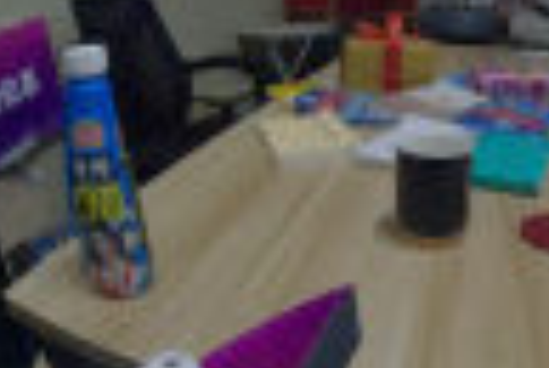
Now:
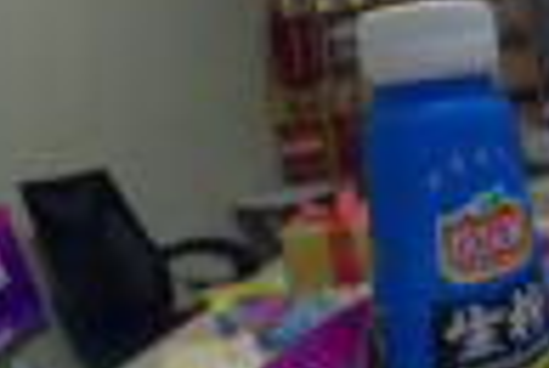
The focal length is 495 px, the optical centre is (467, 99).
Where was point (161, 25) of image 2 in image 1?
out of view
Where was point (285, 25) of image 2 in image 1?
out of view
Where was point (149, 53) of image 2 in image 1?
out of view
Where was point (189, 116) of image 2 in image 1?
out of view
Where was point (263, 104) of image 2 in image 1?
out of view
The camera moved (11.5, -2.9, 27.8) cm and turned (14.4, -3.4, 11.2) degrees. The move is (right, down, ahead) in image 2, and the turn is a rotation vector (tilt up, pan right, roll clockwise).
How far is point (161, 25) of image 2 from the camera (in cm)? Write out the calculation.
Same point in image 1: out of view, so can't triangulate
Estimated depth: about 203.4 cm
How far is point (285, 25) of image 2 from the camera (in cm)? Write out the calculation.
Same point in image 1: out of view, so can't triangulate
Estimated depth: about 313.0 cm
